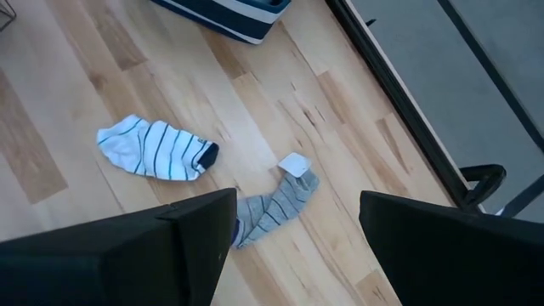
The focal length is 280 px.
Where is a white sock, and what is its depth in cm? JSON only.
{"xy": [157, 151], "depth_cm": 36.6}
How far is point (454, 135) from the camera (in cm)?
146.7
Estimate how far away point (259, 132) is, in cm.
42.7
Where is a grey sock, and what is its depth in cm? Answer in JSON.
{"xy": [267, 211], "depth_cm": 39.0}
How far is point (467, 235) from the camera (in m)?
0.063
